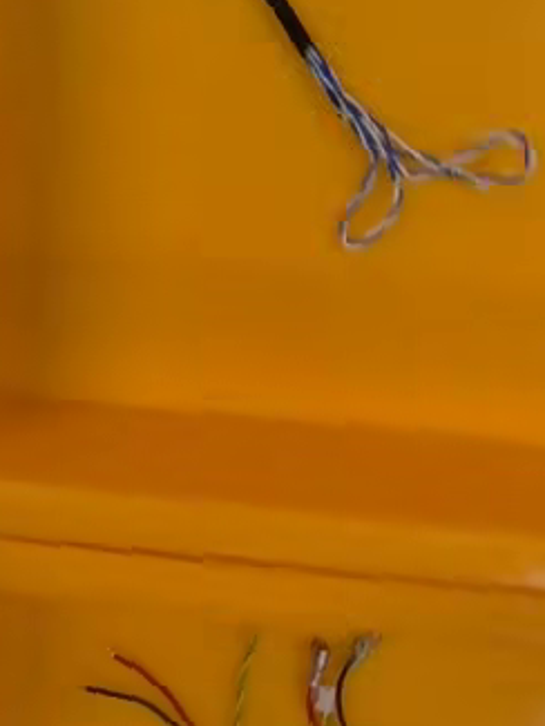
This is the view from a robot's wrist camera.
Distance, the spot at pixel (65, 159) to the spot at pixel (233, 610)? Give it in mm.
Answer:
143
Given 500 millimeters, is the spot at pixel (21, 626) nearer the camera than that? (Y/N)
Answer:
Y
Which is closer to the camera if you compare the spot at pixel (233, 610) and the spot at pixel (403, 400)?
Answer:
spot at pixel (233, 610)
